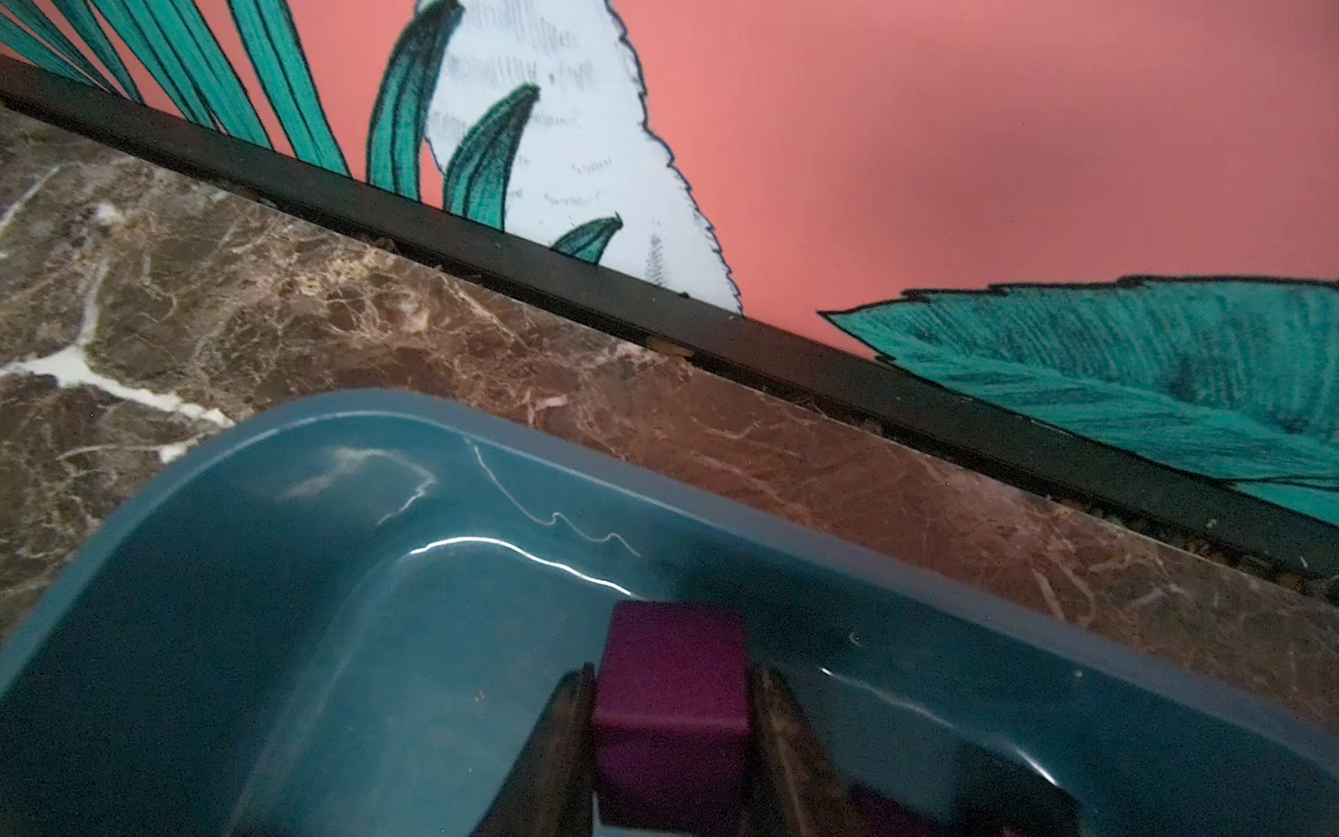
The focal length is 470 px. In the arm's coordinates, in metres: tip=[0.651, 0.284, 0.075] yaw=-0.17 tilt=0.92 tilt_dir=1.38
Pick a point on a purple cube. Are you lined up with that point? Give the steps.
Purple cube: pixel (671, 718)
Where the gripper would land if it went straight down: (666, 698)
Gap right in the image ≈ 0.000 m
Gap up in the image ≈ -0.002 m
Image right, in the arm's axes = (cos(yaw), sin(yaw)) = (cos(-0.17), sin(-0.17)) = (0.986, -0.169)
Image up, in the arm's axes = (-sin(yaw), cos(yaw)) = (0.169, 0.986)
Move = gap right · image right + gap up · image up = 0.000 · (0.986, -0.169) + (-0.002) · (0.169, 0.986) = (0.000, -0.002) m
Goal = tip + move = (0.651, 0.284) + (0.000, -0.002) = (0.651, 0.282) m
Length of the move = √(0.000² + (-0.002)²) = 0.002 m
Lined up (within 0.02 m)? 0.002 < 0.02, so yes
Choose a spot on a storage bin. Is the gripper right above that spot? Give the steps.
Storage bin: pixel (289, 579)
Where the gripper would land if it went straight down: (666, 698)
Gap right in the image ≈ -0.093 m
Gap up in the image ≈ 0.023 m
Image right, in the arm's axes = (cos(yaw), sin(yaw)) = (cos(-0.17), sin(-0.17)) = (0.986, -0.169)
Image up, in the arm's axes = (-sin(yaw), cos(yaw)) = (0.169, 0.986)
Move = gap right · image right + gap up · image up = -0.093 · (0.986, -0.169) + 0.023 · (0.169, 0.986) = (-0.088, 0.038) m
Goal = tip + move = (0.651, 0.284) + (-0.088, 0.038) = (0.563, 0.322) m
Length of the move = √((-0.088)² + 0.038²) = 0.096 m
Lined up (within 0.02 m)? 0.096 ≥ 0.02, so no
